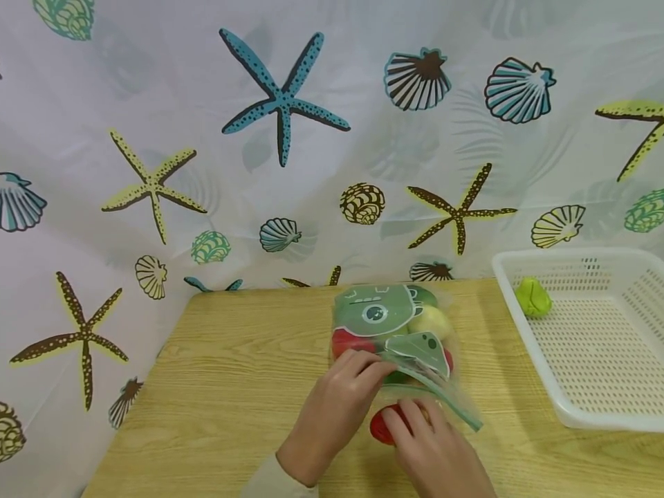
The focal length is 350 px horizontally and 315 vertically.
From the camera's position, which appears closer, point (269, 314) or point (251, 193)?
point (251, 193)

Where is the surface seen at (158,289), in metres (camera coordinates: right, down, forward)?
(-0.355, 0.091, 0.701)

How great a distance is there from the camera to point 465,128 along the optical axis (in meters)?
0.54

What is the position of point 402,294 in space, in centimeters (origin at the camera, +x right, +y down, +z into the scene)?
(12.9, 9.3, 64.1)

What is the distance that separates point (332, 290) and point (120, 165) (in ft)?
1.56

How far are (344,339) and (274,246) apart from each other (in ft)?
0.80

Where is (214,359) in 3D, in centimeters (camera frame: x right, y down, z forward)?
(-22.4, 23.3, 65.8)

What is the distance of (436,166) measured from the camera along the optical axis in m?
0.58

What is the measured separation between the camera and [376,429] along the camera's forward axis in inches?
16.22

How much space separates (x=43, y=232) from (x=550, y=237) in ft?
2.74

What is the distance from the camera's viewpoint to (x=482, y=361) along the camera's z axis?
1.930 feet

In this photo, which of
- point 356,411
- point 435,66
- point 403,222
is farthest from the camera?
point 403,222

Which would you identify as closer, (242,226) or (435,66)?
(435,66)

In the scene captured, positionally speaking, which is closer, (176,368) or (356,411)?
(356,411)

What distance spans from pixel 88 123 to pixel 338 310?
1.672 ft

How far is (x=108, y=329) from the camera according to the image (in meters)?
0.56

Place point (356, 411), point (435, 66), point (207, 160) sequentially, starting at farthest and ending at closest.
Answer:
point (207, 160) > point (435, 66) > point (356, 411)

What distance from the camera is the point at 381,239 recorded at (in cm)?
69.4

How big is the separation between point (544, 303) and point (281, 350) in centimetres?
48.4

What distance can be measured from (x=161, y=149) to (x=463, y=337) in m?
0.64

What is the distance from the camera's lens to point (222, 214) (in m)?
0.68

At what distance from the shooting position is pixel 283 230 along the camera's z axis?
0.65 meters

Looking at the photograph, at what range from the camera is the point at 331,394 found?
0.37 metres
